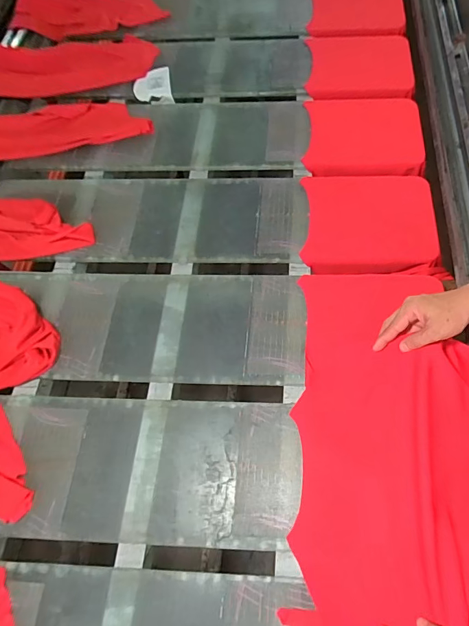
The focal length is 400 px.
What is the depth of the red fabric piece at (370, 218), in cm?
75.2
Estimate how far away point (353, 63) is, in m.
0.92
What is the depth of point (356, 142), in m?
0.85
